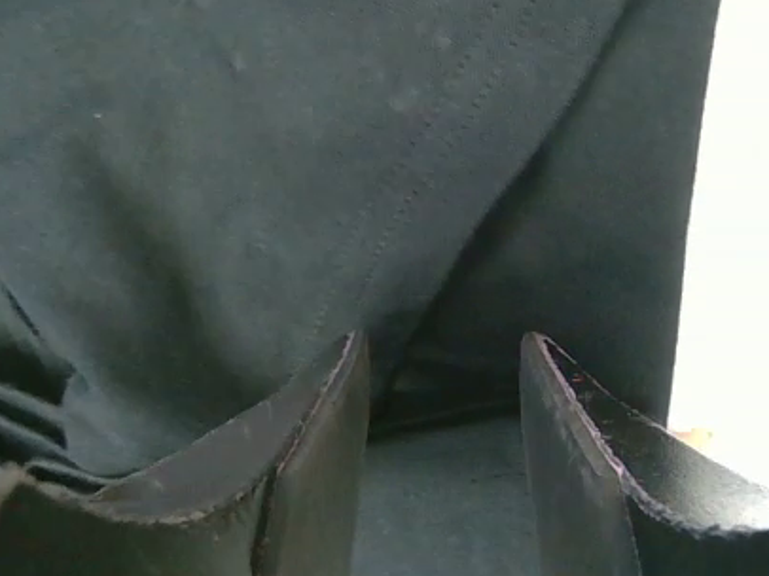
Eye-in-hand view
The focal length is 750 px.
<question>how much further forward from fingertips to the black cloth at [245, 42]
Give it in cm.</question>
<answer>3.7 cm</answer>
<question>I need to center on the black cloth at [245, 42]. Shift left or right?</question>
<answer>left</answer>
